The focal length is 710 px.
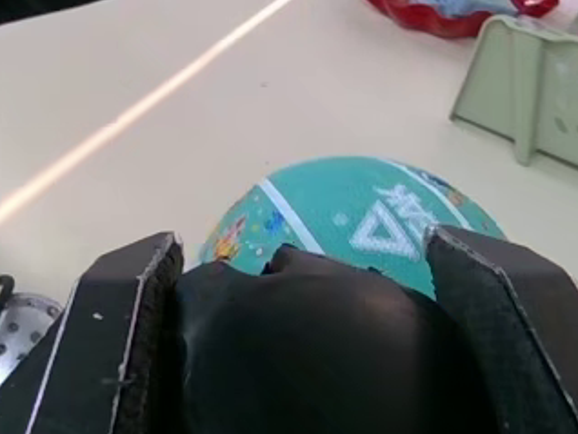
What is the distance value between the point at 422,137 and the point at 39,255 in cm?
33.9

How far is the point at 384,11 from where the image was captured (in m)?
0.791

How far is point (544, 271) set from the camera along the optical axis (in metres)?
0.075

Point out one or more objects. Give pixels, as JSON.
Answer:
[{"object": "ball", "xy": [355, 204]}]

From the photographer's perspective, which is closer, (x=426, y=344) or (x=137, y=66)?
(x=426, y=344)

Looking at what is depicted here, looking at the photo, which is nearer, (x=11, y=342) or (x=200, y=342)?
(x=200, y=342)

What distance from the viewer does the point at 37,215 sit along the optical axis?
0.536m

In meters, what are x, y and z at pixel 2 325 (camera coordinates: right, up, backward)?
(-0.140, -0.053, -0.338)

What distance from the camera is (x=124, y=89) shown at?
2.209 ft

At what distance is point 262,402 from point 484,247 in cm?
3.2

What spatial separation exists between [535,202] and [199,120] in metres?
0.294

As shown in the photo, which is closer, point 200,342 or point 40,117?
point 200,342

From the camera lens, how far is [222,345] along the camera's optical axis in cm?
7.4

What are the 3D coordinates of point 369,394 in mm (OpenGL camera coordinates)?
(8, -18, -72)

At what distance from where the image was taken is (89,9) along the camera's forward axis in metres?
0.795

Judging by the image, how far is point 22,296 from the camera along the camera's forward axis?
356 millimetres

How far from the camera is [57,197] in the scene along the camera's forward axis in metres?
0.552

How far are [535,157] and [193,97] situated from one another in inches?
12.23
